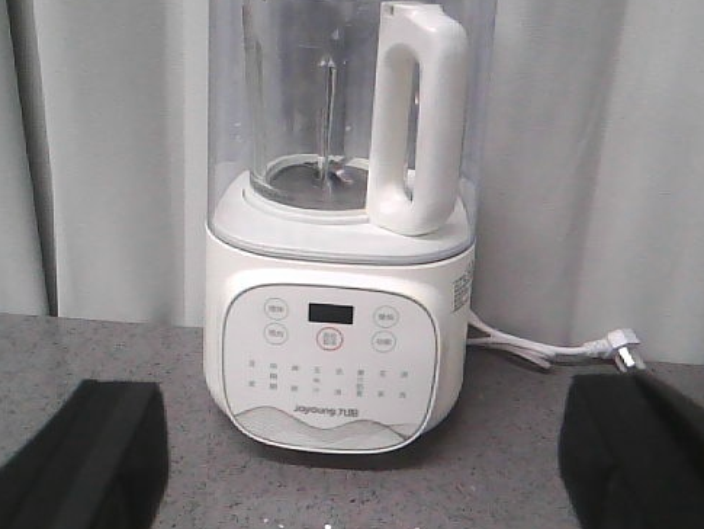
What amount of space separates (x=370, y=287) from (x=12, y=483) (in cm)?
38.6

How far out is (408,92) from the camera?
1.587 feet

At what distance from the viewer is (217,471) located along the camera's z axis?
0.529 metres

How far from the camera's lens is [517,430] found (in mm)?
583

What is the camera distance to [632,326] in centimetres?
67.8

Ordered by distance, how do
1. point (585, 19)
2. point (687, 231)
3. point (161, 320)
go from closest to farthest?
point (585, 19) → point (687, 231) → point (161, 320)

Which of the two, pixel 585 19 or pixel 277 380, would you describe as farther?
pixel 585 19

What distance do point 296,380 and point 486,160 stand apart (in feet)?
0.865

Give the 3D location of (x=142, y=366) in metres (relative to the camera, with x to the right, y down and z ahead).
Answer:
(-0.183, 0.090, 0.644)

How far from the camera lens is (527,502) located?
51.3 cm

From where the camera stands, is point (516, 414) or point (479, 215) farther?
point (479, 215)

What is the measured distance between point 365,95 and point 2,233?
39.4cm

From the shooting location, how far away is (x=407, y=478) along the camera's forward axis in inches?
20.83

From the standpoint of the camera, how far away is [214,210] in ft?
1.727

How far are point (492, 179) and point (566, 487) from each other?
0.545 metres

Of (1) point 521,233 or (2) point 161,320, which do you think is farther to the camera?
(2) point 161,320

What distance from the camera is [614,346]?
0.657 m

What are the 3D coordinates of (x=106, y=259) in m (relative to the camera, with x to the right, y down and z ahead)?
(-0.230, -0.005, 0.686)

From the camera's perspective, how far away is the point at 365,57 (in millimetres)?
476

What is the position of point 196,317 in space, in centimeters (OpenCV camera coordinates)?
(-15.0, 5.1, 70.7)

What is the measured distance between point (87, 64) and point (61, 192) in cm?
11.9

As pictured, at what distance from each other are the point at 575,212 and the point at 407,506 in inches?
12.02

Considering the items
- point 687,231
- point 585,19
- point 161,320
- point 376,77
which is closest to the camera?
point 376,77
